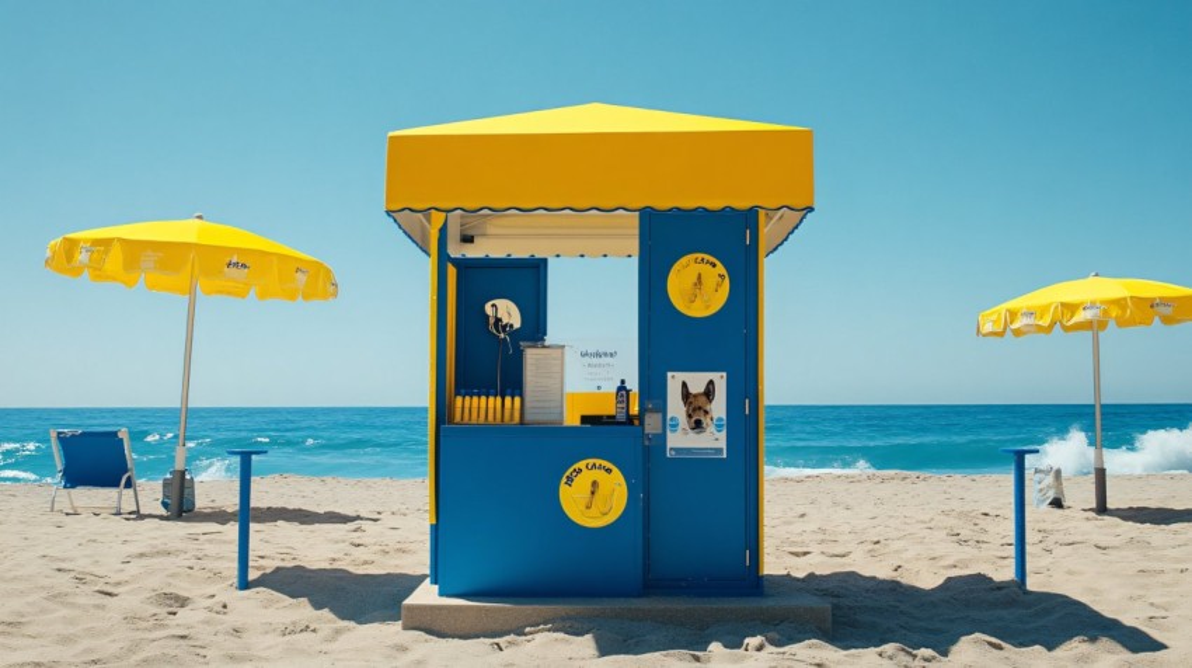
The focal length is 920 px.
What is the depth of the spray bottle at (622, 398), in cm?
477.7
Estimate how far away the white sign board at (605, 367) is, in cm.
491.8
